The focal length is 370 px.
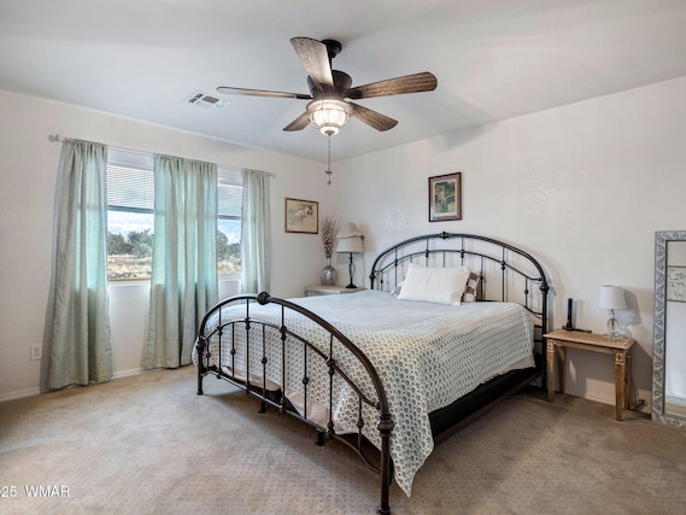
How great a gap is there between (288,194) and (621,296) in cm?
375

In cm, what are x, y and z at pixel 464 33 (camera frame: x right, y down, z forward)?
(73, -134, 219)

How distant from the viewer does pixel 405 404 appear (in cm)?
177

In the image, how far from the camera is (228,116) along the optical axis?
360cm

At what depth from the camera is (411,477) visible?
1.66 meters

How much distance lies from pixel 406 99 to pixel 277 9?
1.44 m

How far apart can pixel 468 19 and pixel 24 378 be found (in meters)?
4.25

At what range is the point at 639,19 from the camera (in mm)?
2015

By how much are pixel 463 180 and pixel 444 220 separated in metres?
0.46

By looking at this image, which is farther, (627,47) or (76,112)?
(76,112)

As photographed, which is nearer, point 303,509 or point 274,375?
point 303,509

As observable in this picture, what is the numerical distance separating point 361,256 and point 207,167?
2.14m

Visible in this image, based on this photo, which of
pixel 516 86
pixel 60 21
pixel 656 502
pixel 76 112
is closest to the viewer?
pixel 656 502

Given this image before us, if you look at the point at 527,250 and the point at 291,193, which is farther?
the point at 291,193

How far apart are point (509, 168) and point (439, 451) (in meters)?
2.63

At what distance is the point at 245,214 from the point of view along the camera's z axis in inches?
177

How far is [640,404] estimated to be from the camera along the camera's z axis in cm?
278

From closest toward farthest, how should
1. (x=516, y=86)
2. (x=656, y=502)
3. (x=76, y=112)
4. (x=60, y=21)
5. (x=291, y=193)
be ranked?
(x=656, y=502) → (x=60, y=21) → (x=516, y=86) → (x=76, y=112) → (x=291, y=193)

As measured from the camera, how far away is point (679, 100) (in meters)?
2.64

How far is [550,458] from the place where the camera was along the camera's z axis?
213cm

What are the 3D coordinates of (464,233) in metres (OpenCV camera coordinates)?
(1.29, -0.26, 3.89)

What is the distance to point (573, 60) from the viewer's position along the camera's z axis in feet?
8.08

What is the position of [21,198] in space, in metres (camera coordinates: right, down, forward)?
(-2.66, -0.49, 3.20)
